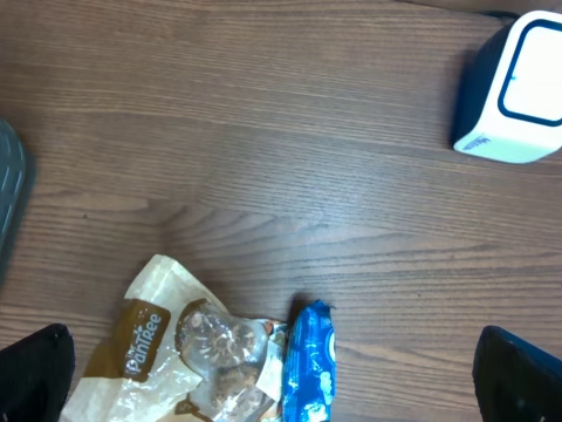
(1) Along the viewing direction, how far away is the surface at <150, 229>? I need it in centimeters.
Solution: 38.8 cm
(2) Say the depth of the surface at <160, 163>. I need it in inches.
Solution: 15.5 in
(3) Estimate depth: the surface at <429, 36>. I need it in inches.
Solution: 16.7 in
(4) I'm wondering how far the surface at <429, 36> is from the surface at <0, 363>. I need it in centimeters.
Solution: 47.2 cm
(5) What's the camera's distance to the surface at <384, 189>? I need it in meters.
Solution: 0.411 m
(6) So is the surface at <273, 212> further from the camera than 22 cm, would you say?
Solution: yes
